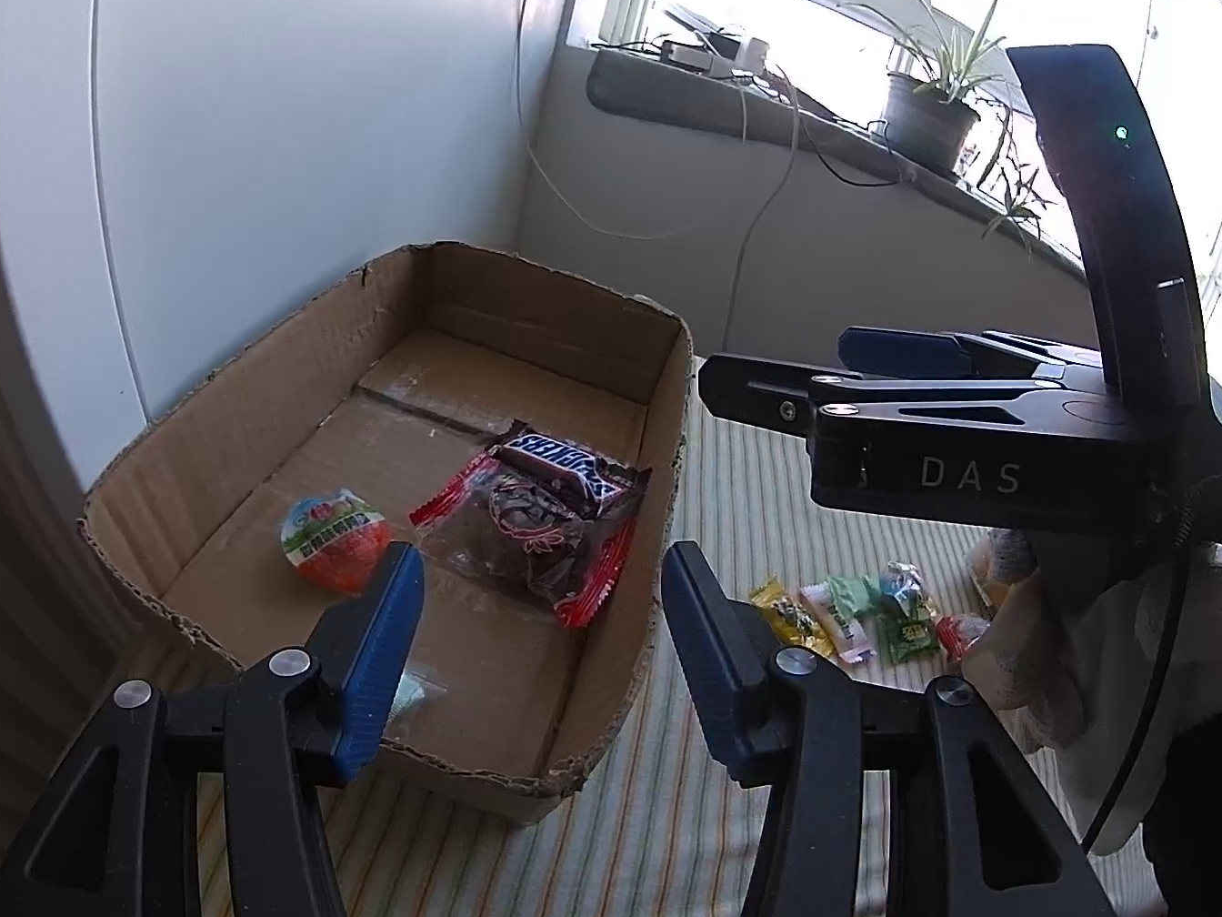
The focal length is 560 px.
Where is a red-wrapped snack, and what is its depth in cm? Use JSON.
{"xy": [535, 518], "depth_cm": 20.1}
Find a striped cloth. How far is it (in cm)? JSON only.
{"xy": [626, 887], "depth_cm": 12.6}
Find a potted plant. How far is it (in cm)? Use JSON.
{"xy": [925, 119], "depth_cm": 52.7}
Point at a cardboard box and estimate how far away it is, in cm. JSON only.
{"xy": [384, 382], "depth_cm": 28.9}
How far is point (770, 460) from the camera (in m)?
0.314
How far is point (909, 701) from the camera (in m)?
0.065
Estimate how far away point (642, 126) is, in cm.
60.5
